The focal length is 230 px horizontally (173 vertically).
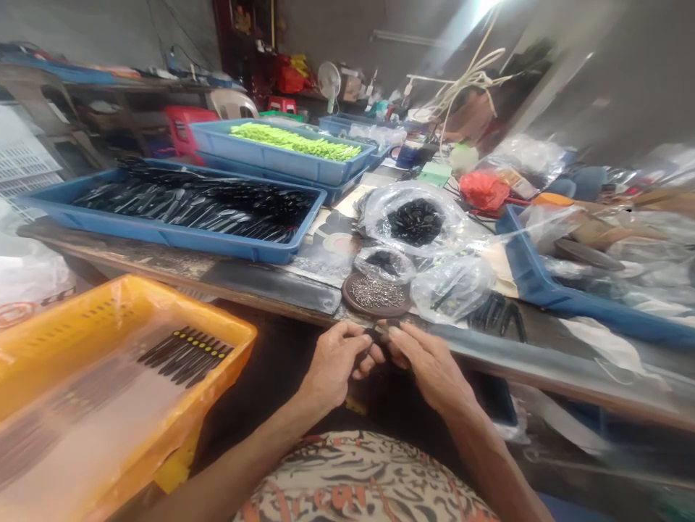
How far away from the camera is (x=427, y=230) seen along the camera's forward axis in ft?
1.677

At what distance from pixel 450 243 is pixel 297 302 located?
0.324 meters

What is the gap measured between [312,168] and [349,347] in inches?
20.10

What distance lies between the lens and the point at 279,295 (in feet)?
1.111

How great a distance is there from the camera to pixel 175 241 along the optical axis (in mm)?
366

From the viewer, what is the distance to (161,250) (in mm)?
380

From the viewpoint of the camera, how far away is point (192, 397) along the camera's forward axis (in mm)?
331

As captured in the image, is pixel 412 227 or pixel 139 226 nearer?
pixel 139 226

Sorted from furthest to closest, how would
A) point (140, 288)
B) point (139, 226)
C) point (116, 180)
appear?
point (140, 288), point (116, 180), point (139, 226)

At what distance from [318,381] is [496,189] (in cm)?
101.0

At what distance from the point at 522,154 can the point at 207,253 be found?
110.8 cm

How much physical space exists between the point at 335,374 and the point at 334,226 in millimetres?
416

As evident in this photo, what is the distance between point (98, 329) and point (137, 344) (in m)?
0.130

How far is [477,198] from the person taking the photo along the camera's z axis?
87.8cm

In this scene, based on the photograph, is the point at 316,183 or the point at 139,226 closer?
the point at 139,226

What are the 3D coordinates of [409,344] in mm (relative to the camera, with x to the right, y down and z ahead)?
(65, 118, 247)

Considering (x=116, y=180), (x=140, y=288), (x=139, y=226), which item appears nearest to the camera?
(x=139, y=226)

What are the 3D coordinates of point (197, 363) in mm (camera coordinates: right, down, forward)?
(-379, 341, 554)

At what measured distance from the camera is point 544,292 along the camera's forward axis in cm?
40.1

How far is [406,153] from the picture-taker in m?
1.004

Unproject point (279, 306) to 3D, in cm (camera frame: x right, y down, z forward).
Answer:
(-10.5, 9.2, 34.4)

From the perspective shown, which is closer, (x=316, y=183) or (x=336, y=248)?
(x=336, y=248)

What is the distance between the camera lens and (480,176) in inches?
35.38
